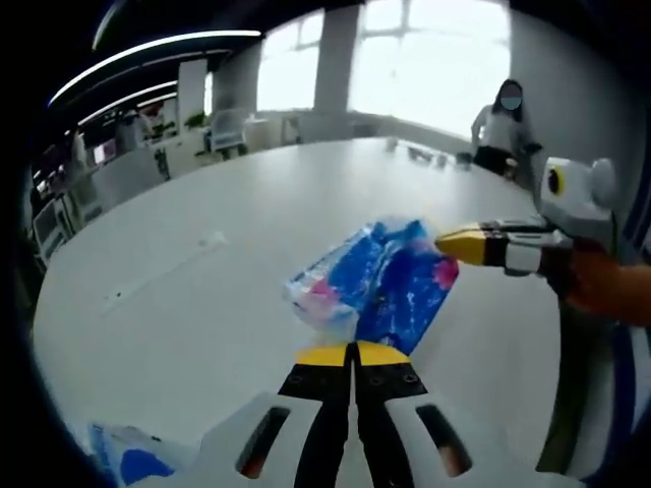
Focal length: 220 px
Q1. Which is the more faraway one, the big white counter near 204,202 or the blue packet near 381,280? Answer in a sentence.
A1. The big white counter, it's more distant.

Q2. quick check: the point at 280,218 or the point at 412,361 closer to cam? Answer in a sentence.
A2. That's the point at 412,361.

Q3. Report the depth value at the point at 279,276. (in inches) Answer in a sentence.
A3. The depth is 11.6 inches.

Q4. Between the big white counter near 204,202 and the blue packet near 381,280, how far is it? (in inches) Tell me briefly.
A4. Roughly 20.0 inches in a straight line.

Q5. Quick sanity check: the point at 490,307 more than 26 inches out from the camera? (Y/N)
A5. N

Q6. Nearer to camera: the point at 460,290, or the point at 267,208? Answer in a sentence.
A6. The point at 460,290 is nearer.

